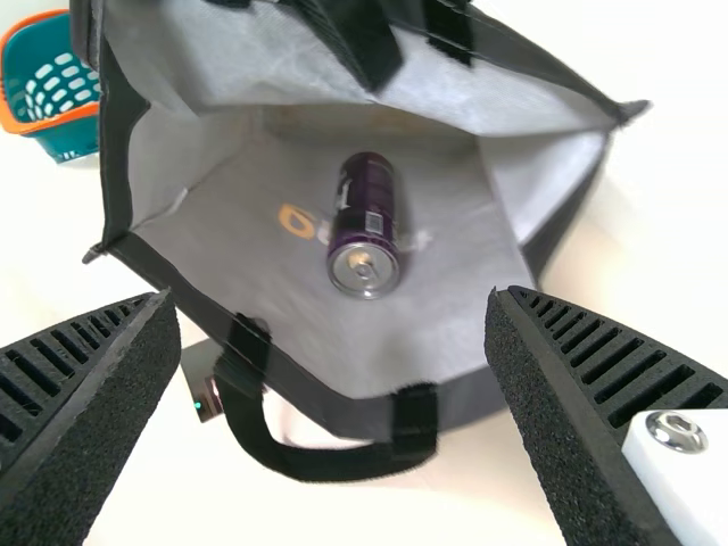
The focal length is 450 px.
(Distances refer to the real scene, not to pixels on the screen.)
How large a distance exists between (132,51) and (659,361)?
234mm

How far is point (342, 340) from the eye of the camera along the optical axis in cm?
30.8

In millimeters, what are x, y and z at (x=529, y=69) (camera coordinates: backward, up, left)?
(-190, 87, -70)

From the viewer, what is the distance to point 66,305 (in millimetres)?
411

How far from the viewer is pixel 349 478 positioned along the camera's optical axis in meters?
0.325

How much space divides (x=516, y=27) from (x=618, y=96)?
0.440ft

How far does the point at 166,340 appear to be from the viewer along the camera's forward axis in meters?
0.106

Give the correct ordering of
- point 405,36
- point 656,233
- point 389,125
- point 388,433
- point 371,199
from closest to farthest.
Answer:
point 405,36 → point 388,433 → point 371,199 → point 656,233 → point 389,125

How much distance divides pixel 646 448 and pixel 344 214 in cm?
31.0

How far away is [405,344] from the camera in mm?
298

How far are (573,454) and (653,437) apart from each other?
0.012 metres

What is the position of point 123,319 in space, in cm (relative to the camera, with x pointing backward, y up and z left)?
(-9.8, -1.0, 5.3)

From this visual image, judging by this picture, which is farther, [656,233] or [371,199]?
[656,233]

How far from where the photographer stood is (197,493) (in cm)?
31.8

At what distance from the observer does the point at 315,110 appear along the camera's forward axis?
48.4 cm

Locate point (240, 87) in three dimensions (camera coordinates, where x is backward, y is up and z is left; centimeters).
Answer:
(-23.5, 9.8, 6.6)

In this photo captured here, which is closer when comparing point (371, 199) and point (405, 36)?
point (405, 36)

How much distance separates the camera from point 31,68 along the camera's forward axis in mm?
659

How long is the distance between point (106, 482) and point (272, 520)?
26.8 centimetres

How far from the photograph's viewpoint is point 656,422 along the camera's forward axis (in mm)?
62

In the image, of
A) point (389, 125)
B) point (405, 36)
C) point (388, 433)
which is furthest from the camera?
point (389, 125)

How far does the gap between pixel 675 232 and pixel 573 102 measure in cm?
29.8
